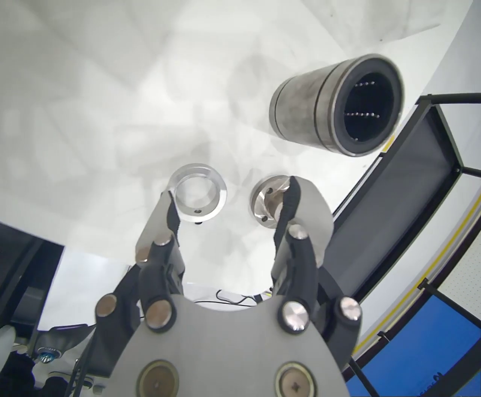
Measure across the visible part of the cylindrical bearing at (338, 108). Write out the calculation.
Physical span ~ 5.3 cm
Endpoints: (325, 67), (353, 156)
Span in pixels = sqrt((353 - 325)**2 + (156 - 67)**2) = 93 px
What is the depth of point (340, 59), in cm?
14.5
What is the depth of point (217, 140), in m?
0.148
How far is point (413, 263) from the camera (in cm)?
159.6
